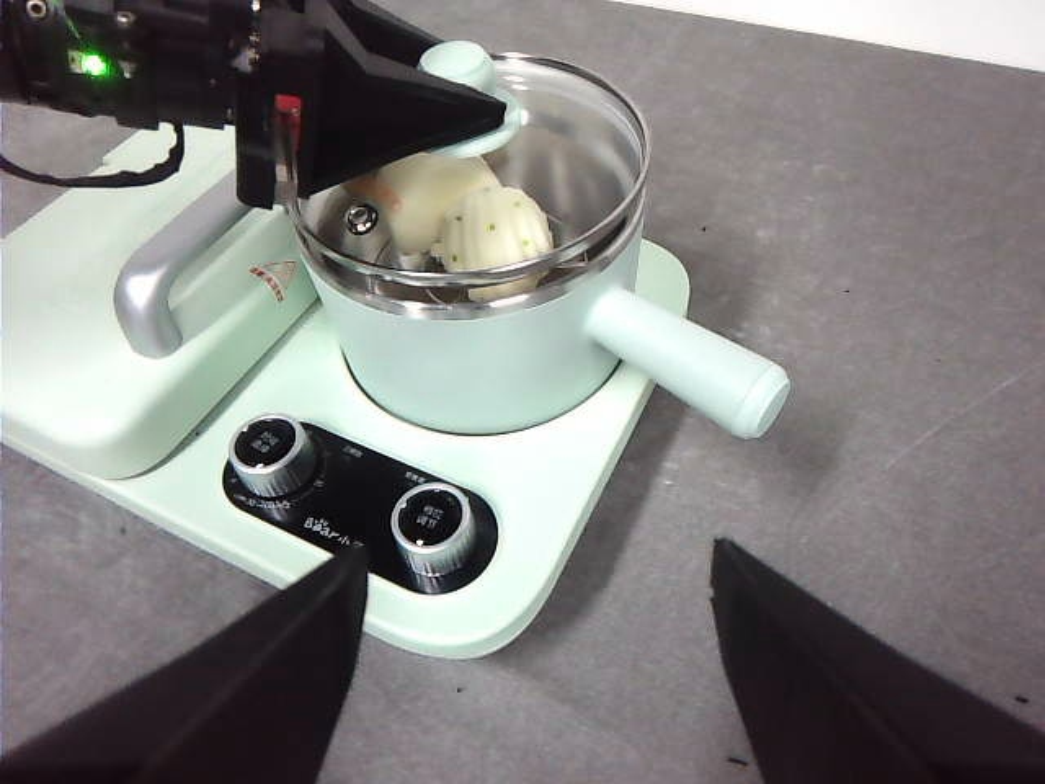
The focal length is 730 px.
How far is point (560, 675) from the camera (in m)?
0.33
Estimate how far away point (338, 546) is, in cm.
31.3
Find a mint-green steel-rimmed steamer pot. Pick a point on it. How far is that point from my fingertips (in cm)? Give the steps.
Where the fingertips would meet: at (541, 566), depth ≈ 12.3 cm
Mint-green steel-rimmed steamer pot: at (454, 363), depth ≈ 30.7 cm
Forward = object depth - fingertip depth = 30.7 - 12.3 = 18.4 cm
Right of the fingertips ≈ -3.5 cm
Down from the fingertips ≈ -4.0 cm
Distance = √(forward² + right² + down²) = √(18.4² + (-3.5)² + (-4.0)²) = 19.2 cm
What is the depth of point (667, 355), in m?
0.29
